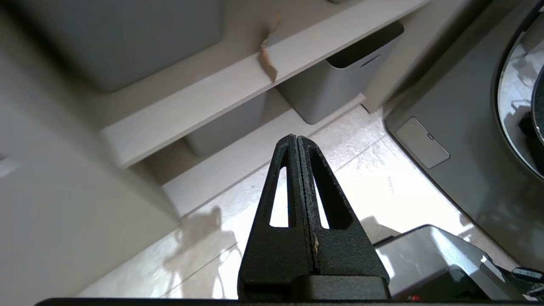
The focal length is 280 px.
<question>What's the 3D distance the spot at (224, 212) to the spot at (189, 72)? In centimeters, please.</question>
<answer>46.7</answer>
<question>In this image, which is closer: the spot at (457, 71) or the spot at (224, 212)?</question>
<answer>spot at (457, 71)</answer>
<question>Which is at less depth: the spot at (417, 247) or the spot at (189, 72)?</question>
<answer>spot at (189, 72)</answer>
